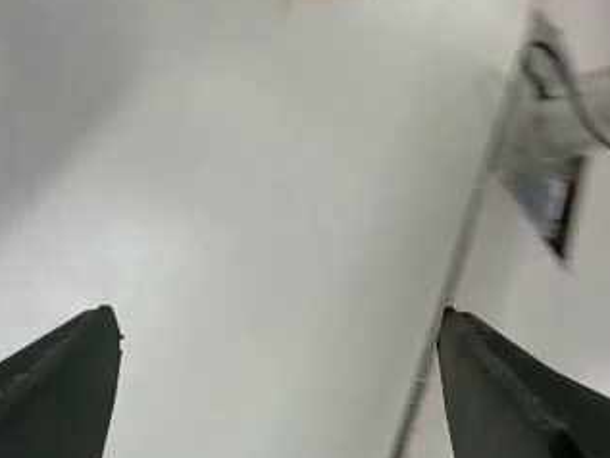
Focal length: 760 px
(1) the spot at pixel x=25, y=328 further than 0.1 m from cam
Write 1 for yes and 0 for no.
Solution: 1
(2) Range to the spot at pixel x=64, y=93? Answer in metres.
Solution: Approximately 0.324 m
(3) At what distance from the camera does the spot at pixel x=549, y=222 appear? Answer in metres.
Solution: Approximately 0.626 m
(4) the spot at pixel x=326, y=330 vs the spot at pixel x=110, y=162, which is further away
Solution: The spot at pixel x=326, y=330
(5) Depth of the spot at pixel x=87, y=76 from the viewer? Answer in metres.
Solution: Approximately 0.334 m
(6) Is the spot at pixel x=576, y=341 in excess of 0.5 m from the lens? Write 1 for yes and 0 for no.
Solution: 1
